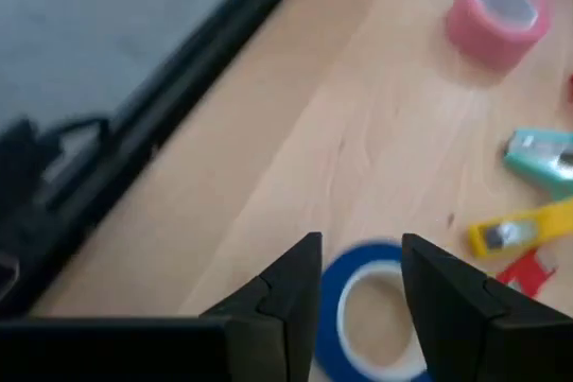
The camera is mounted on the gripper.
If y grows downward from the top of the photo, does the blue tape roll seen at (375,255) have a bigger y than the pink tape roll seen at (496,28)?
yes
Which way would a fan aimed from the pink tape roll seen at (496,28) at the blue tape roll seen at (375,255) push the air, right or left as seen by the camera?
left
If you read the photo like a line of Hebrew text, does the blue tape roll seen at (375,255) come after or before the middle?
before
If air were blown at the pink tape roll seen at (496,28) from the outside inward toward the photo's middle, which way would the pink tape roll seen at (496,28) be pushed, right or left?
left
